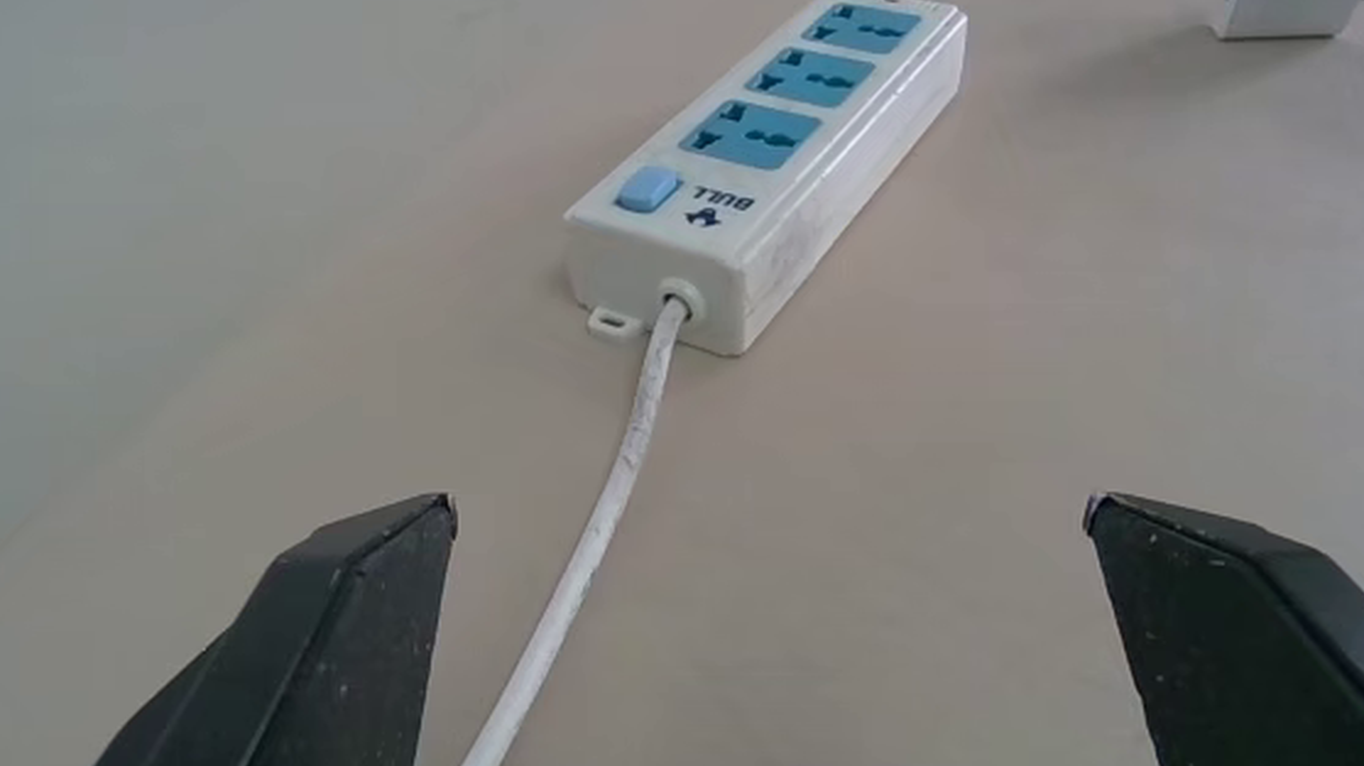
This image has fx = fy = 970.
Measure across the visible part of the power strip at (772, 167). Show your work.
True size ≈ 6.0 cm
Edge pixels: (701, 96), (838, 233)
Apparent size = √((838 - 701)² + (233 - 96)²) = 194 px
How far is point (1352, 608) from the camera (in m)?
0.07
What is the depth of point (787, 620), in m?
0.20
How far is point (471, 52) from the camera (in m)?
0.40
